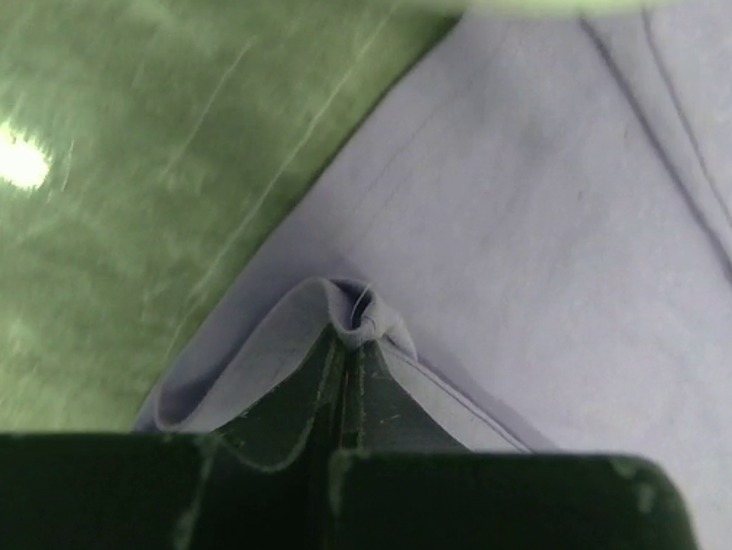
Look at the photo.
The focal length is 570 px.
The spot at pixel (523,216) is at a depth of 0.172 m.
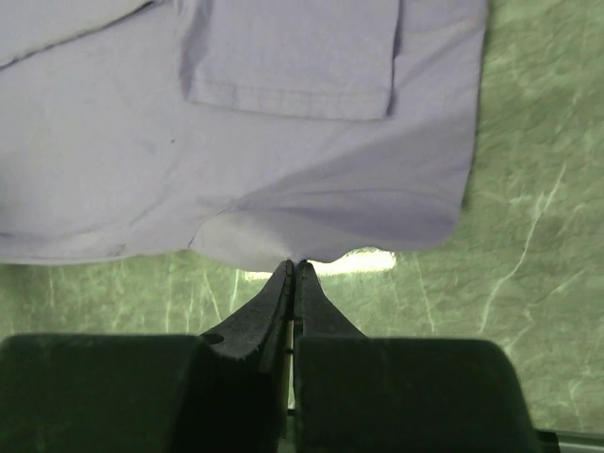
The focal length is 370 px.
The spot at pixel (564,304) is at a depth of 0.251 m.
